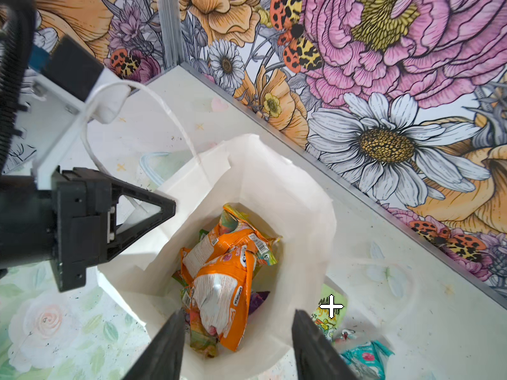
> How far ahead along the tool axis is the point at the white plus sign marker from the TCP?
219 mm.
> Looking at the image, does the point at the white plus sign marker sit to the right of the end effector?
Yes.
